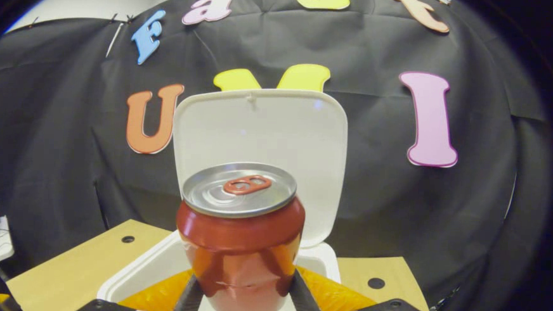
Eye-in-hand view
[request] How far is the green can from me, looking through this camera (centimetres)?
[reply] No green can in this image.
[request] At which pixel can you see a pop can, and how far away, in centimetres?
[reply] (240,237), 7.4 cm
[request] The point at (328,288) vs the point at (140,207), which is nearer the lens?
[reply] The point at (328,288).
